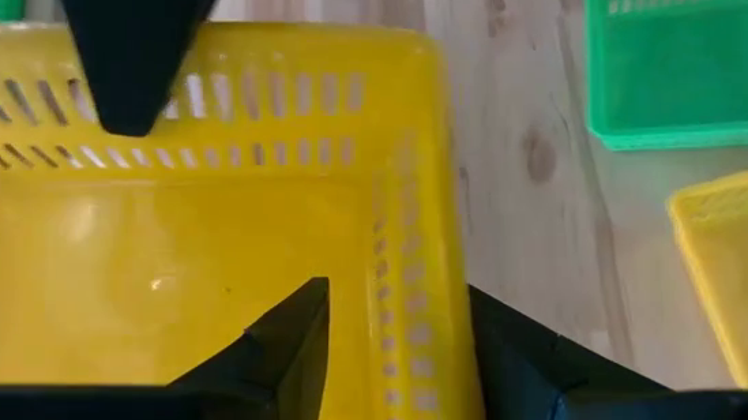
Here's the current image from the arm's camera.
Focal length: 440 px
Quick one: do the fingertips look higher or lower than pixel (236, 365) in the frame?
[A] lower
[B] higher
B
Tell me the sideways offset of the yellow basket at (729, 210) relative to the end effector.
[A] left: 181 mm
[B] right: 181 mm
B
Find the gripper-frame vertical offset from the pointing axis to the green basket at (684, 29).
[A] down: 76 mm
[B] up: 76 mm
B
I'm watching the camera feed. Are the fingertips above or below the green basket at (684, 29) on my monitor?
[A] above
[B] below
B
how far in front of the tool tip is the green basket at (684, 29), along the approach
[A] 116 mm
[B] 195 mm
B
